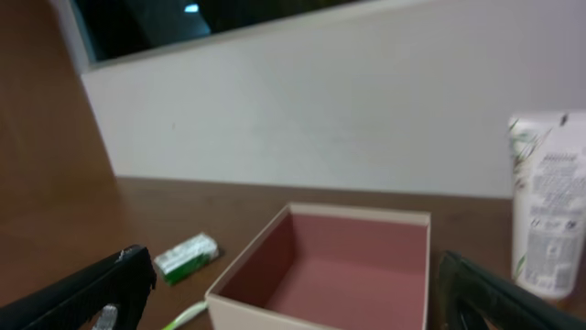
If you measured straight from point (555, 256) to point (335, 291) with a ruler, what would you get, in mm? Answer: Roughly 232 millimeters in a straight line.
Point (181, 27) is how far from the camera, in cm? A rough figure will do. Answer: Close to 76 centimeters.
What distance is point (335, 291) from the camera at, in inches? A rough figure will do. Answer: Looks like 15 inches.
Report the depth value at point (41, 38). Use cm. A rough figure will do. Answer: The depth is 86 centimeters.
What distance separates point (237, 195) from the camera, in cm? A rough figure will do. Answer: The camera is 72 centimeters from point (237, 195).
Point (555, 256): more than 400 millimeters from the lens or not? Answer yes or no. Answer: No.
